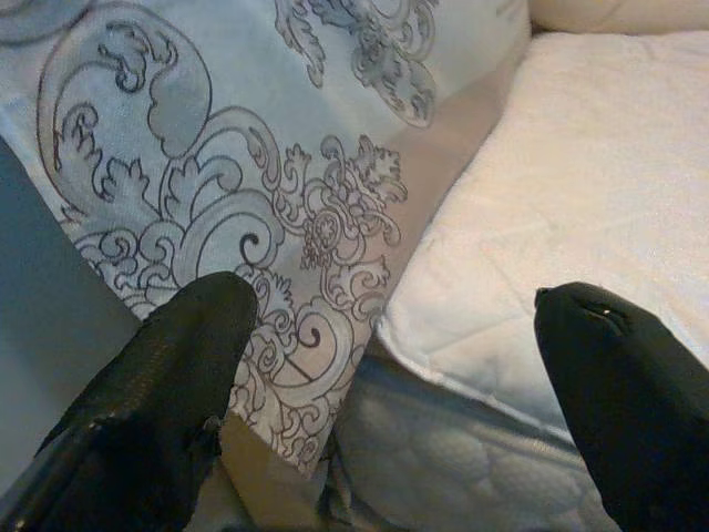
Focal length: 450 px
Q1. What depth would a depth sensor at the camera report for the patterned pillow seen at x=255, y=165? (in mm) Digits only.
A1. 271

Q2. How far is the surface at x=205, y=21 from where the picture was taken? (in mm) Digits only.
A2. 241

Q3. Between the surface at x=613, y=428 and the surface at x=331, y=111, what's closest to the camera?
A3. surface at x=613, y=428

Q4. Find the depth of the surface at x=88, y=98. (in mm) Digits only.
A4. 202

